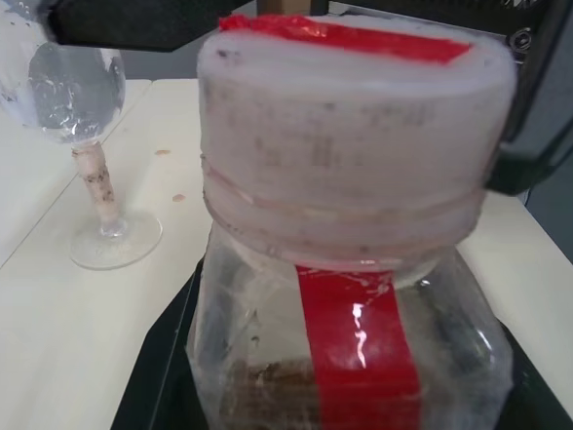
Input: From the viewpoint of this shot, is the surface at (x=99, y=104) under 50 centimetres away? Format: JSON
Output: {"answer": true}
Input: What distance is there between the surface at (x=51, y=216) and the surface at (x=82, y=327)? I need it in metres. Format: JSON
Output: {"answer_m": 0.13}
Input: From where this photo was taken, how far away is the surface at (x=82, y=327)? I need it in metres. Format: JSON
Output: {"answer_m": 0.23}
